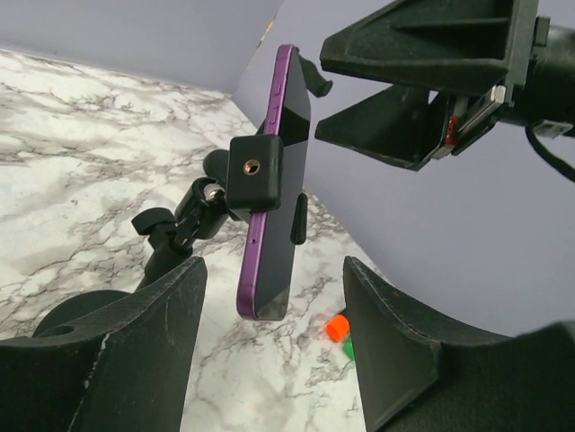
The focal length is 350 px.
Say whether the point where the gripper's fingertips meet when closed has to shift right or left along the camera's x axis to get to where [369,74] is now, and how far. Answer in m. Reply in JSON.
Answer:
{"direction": "right", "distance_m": 0.044}

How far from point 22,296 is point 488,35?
0.367 meters

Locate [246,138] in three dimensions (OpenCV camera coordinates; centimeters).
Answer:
(-2.0, -3.8, 16.3)

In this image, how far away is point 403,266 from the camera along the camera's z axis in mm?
681

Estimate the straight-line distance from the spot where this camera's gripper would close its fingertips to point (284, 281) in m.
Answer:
0.051

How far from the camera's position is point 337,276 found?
580 mm

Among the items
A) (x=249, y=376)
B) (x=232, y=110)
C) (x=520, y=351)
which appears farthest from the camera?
(x=232, y=110)

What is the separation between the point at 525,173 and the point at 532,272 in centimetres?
16.1

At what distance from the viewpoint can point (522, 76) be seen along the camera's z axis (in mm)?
159

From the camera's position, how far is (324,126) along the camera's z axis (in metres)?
0.259

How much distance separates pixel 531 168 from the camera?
1.790ft

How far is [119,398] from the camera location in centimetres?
7.3

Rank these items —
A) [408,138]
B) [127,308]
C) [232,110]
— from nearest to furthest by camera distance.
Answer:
[127,308] → [408,138] → [232,110]

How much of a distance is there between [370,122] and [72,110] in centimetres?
43.0

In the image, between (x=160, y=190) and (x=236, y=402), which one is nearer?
(x=236, y=402)

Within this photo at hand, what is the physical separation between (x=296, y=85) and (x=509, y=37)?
10.1cm

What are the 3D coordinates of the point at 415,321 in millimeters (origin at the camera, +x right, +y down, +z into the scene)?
(28, 23, 80)

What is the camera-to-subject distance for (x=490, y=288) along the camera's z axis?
60.4 cm

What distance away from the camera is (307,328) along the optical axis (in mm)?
457

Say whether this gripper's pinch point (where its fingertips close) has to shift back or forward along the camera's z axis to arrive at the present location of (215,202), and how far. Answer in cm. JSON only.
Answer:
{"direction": "forward", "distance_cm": 4.2}

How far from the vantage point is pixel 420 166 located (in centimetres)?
25.8

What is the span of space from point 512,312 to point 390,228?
0.818ft

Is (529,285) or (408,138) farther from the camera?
(529,285)

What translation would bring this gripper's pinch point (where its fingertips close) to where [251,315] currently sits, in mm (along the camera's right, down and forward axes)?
(-11, 23, 7)

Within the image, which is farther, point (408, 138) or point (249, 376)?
point (249, 376)

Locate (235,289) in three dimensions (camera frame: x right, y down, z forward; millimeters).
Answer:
(-67, 84, 431)

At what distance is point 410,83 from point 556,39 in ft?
0.309
